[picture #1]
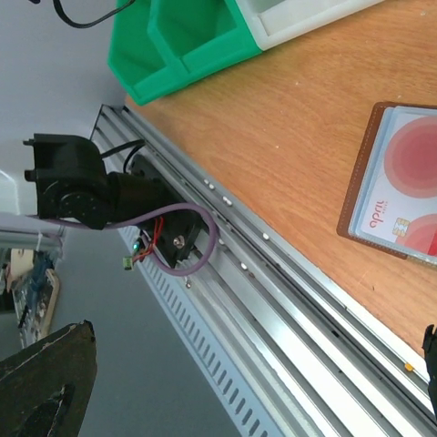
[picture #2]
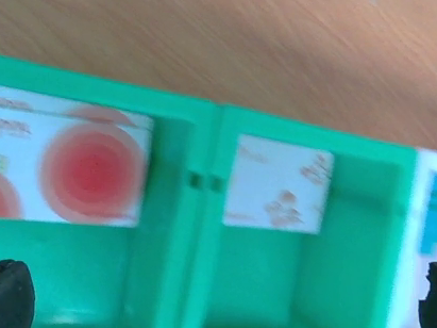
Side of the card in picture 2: left.
